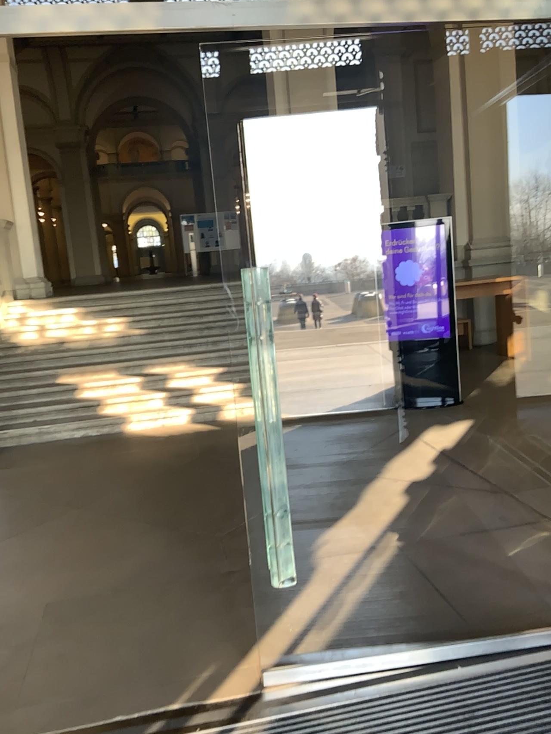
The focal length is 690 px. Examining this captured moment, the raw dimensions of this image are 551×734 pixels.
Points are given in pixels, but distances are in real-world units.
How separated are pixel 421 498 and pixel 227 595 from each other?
4.95 feet

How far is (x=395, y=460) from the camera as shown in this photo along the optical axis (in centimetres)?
499

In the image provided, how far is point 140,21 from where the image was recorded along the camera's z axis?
6.76ft

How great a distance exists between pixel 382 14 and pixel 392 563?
8.19 feet

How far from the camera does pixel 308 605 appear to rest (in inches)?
123

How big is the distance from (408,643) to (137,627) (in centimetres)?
117

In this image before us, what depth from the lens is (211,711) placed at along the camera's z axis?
8.11 ft

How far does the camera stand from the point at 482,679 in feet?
8.17

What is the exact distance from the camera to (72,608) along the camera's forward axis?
10.8 ft

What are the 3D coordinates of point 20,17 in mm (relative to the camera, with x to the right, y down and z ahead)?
(-762, -1046, 2037)

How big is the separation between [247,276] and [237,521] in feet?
7.19

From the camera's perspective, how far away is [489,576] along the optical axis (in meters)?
3.27

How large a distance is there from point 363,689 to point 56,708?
1.11 m

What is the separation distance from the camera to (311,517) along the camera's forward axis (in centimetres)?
417

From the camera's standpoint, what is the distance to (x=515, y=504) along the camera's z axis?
405 cm

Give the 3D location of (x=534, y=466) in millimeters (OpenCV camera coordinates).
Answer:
(1761, 675, 4698)

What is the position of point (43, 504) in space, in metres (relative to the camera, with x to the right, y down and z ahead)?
(-1.59, 0.95, 4.77)
